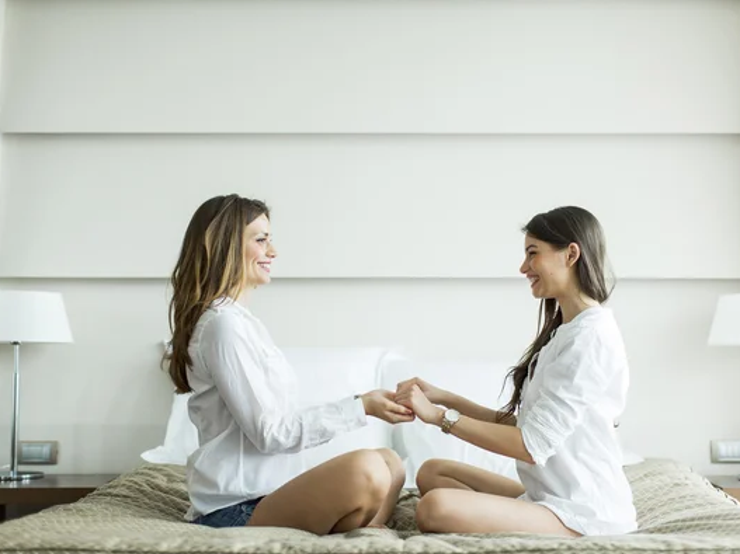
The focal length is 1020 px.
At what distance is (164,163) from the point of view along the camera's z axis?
12.5 ft

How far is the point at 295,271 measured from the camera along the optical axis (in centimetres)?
376

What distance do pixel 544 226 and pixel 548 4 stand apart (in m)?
1.70

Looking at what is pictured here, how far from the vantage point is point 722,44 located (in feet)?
12.5

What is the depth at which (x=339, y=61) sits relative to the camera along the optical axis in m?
3.82

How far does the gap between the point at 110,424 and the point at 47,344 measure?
382mm

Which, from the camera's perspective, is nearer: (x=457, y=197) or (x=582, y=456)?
(x=582, y=456)

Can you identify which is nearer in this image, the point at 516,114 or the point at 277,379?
the point at 277,379

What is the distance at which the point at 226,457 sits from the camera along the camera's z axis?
2.34 metres

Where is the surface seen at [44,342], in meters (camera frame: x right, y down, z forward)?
(-1.18, 0.24, 3.69)

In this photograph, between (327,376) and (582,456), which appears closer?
(582,456)

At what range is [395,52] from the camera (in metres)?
3.82

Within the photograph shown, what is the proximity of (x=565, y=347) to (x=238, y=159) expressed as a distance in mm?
1899

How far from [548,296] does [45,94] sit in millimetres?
2265

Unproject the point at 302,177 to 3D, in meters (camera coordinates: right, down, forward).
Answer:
(-0.25, -0.37, 3.81)

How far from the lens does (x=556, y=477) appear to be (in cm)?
224

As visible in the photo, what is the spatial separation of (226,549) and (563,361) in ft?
2.85

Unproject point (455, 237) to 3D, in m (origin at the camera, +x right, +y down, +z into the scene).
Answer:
(0.32, -0.15, 3.78)

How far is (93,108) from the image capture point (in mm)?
3815

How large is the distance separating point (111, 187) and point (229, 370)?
1.75m

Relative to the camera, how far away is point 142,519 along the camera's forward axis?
2.30 metres
